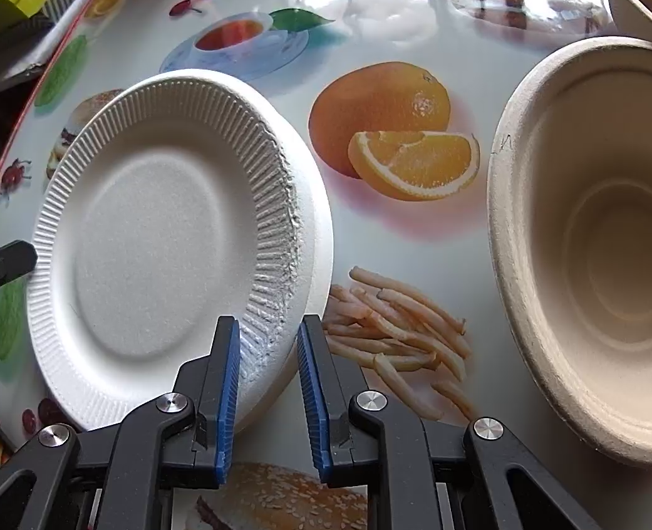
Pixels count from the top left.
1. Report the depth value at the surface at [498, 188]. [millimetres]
It's roughly 94 mm from the lens.
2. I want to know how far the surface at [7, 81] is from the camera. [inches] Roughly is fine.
Roughly 15 in from the viewpoint.
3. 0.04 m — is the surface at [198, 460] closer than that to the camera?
no
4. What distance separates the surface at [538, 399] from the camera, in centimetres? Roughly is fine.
About 12 cm.
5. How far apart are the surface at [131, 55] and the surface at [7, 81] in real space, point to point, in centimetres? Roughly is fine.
Estimated: 37 cm.
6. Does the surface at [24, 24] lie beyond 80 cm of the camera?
no
